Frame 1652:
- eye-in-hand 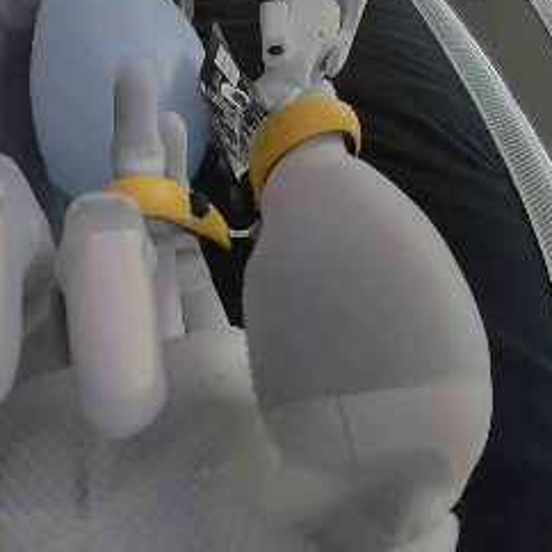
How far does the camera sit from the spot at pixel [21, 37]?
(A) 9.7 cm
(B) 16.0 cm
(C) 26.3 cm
(B)
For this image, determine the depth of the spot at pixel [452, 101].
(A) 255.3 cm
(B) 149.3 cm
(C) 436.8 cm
(B)
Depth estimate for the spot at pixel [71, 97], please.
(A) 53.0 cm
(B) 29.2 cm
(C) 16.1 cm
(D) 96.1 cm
(C)
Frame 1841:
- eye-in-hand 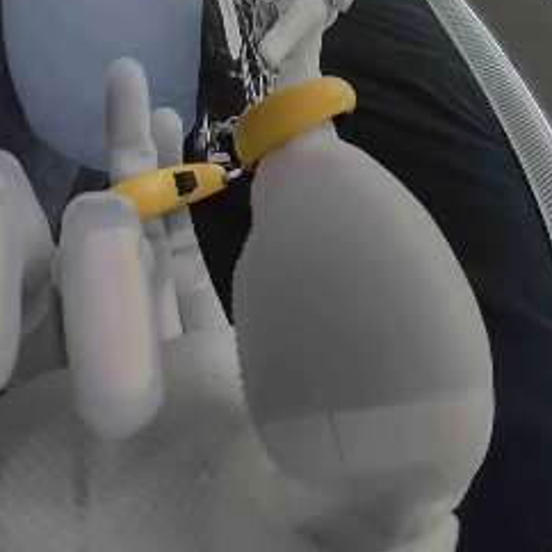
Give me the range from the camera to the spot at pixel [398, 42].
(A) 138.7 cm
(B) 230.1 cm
(A)
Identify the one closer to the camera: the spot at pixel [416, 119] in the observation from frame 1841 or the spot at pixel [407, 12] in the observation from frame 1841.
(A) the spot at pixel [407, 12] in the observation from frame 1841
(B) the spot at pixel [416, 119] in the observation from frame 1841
(B)
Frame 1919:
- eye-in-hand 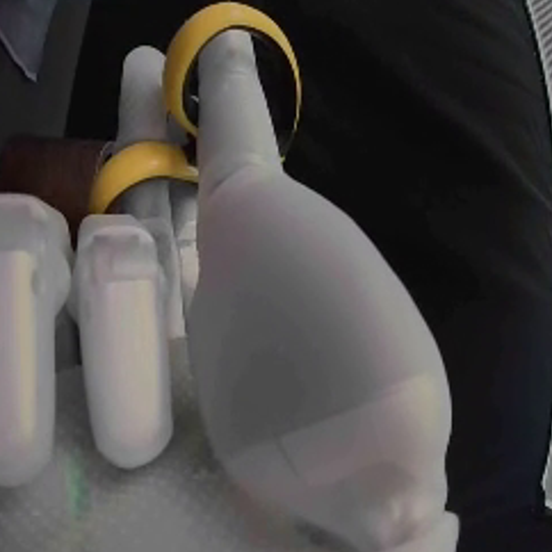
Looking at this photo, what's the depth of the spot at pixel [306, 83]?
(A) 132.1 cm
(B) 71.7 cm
(B)
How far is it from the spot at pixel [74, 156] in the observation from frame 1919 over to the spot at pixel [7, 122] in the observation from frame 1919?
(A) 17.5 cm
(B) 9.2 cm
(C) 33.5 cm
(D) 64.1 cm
(B)
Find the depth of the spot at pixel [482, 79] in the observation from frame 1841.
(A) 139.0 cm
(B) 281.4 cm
(A)
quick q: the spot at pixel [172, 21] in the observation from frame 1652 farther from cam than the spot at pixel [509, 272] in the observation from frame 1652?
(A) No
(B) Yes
(A)
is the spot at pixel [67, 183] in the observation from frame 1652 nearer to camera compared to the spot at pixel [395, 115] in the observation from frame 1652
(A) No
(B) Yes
(B)
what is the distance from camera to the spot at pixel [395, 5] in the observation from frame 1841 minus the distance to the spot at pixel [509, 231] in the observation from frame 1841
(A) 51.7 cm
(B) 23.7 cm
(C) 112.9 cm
(A)
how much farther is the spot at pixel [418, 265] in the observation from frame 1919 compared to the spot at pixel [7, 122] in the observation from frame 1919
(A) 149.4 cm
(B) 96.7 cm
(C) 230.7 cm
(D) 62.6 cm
(D)
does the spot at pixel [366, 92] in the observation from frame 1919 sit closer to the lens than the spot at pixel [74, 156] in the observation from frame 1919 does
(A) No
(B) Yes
(A)
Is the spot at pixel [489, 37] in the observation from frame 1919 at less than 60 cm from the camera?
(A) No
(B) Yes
(A)
